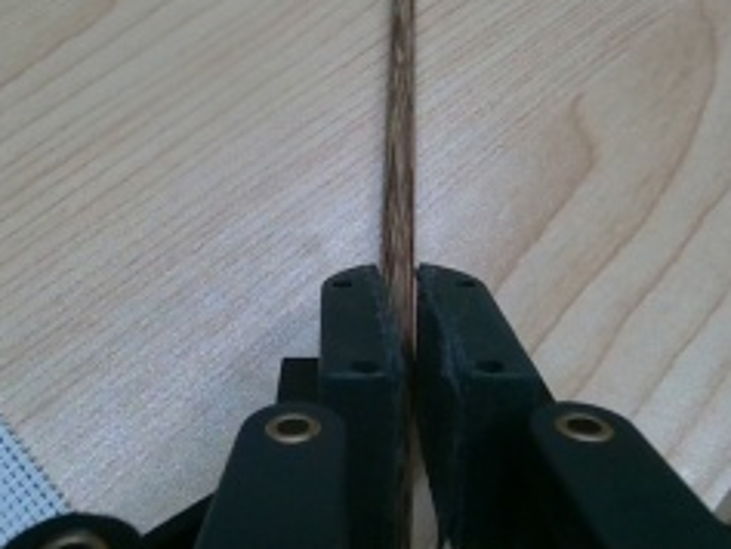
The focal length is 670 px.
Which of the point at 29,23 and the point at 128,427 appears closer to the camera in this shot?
the point at 128,427

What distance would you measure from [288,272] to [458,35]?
0.237 ft

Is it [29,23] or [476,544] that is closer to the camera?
[476,544]

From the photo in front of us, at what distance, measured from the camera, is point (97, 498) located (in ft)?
0.32

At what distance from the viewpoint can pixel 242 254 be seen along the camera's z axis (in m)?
0.12

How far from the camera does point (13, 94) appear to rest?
5.25 inches

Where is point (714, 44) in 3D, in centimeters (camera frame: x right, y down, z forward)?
(8.0, -5.3, 15.9)

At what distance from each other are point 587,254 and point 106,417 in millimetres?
90

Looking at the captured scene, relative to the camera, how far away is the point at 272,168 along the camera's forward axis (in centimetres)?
13.0

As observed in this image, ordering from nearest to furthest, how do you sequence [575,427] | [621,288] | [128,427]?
[575,427] → [128,427] → [621,288]

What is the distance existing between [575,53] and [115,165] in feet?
0.34

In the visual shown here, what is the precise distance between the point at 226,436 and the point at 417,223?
52 mm

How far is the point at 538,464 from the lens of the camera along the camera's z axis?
6.7 cm

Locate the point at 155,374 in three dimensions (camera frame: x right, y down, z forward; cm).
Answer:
(-3.4, 1.6, 10.8)

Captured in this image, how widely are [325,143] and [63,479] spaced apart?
0.254 ft

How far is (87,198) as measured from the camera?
0.403 feet

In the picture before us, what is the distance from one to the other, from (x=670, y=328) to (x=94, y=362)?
10.0 centimetres

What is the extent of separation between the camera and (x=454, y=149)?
0.14 metres

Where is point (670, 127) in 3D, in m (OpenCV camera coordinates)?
(0.064, -0.031, 0.145)

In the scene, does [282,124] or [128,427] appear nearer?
[128,427]

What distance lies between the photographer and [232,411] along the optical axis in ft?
0.35

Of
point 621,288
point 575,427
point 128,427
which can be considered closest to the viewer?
point 575,427

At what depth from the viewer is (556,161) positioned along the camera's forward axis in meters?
0.14
